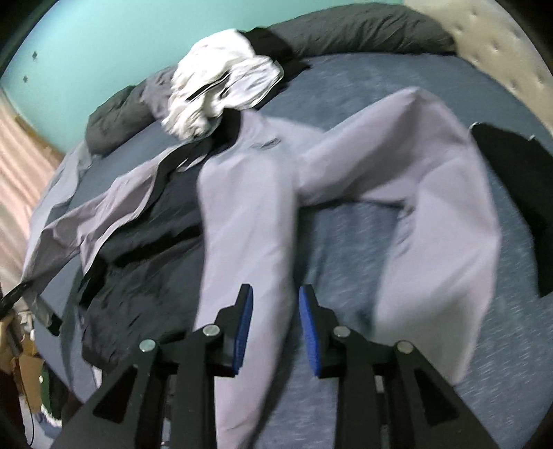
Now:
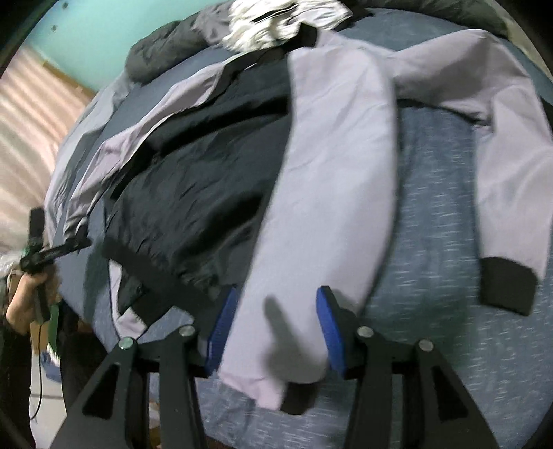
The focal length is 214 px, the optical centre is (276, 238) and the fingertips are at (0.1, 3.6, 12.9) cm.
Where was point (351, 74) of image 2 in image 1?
[252, 198]
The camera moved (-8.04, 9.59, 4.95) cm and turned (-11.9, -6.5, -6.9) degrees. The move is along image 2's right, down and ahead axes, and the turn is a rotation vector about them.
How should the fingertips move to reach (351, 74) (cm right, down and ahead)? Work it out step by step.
In image 1: (252, 198)
Lens distortion: too large to triangulate
Depth by eye ~ 18.5 cm
Right of the camera ~ 8.9 cm
Down from the camera ~ -19.4 cm
From the fingertips = (right, down, depth) - fingertips = (8.9, -19.4, 18.5) - (0.1, 3.6, 12.9) = (8.8, -23.0, 5.6) cm
If I closed now, would that point be between the fingertips? no
